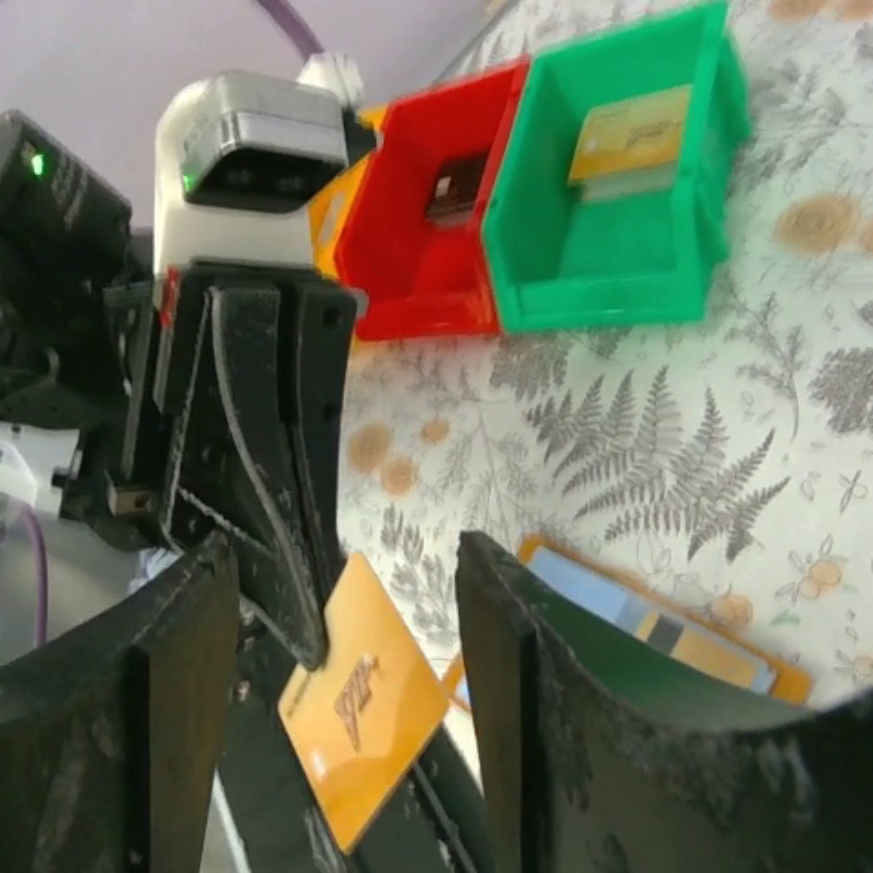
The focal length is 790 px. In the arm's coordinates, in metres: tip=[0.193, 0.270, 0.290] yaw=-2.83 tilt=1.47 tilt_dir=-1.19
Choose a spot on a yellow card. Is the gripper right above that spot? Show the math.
Yellow card: pixel (362, 710)
Where the gripper would land: (748, 769)
Offset right in the picture ~ -0.057 m
Offset up in the picture ~ -0.006 m, after correcting for the viewing angle (in raw pixels, the point is above the landing spot)
Picture right, in the arm's axes = (cos(yaw), sin(yaw)) = (cos(-2.83), sin(-2.83)) = (-0.952, -0.307)
Picture up, in the arm's axes = (-sin(yaw), cos(yaw)) = (0.307, -0.952)
Move = offset right * picture right + offset up * picture up = -0.057 * (-0.952, -0.307) + (-0.006) * (0.307, -0.952) = (0.052, 0.023) m
New position = tip + move = (0.193, 0.270) + (0.052, 0.023) = (0.245, 0.293) m
Length of the move = sqrt(0.052**2 + 0.023**2) = 0.057 m
Lined up (within 0.02 m)? 0.057 >= 0.02, so no
